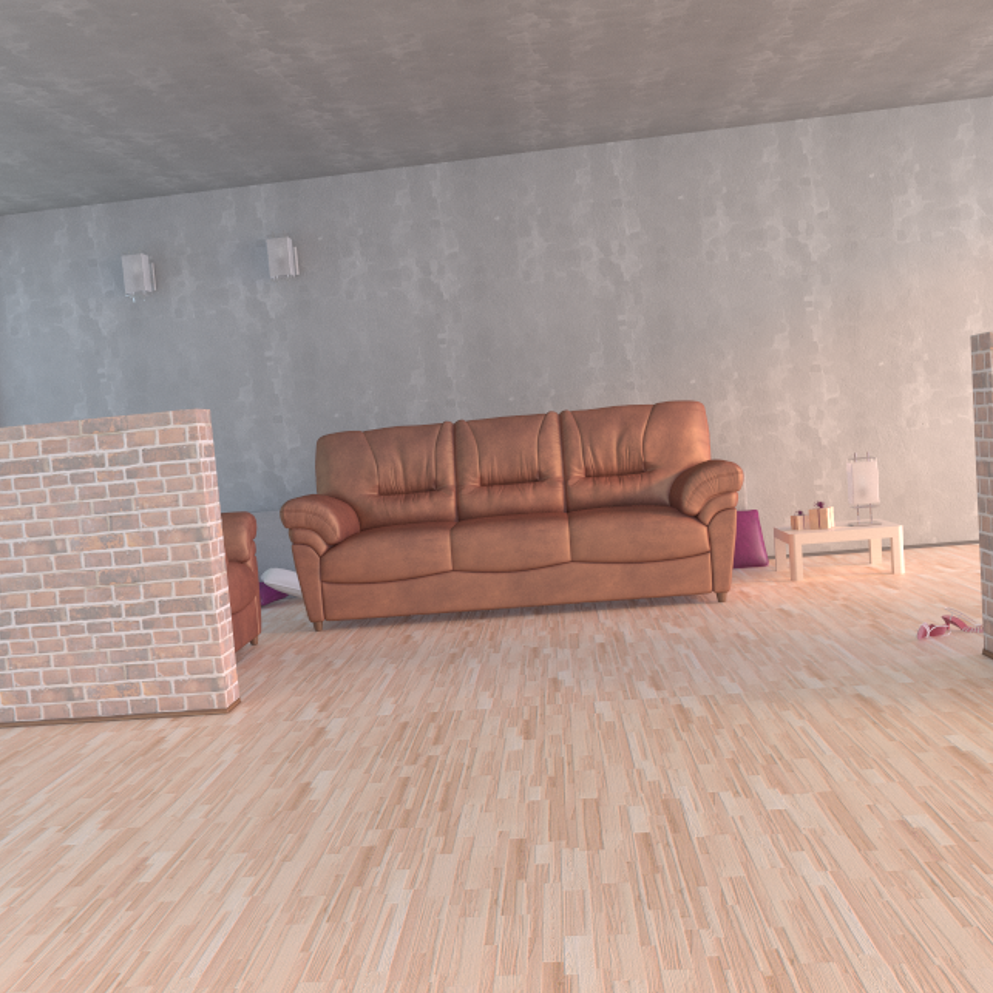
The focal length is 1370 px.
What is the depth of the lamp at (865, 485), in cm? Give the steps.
Edge pixels: (863, 456), (867, 522)
Physical size ≈ 33.9 cm
Size in pixels = √((867 − 863)² + (522 − 456)²) = 66 px
Depth = focal length × physical size / size in pixels = 1370 × 33.9 / 66 = 703.7 cm
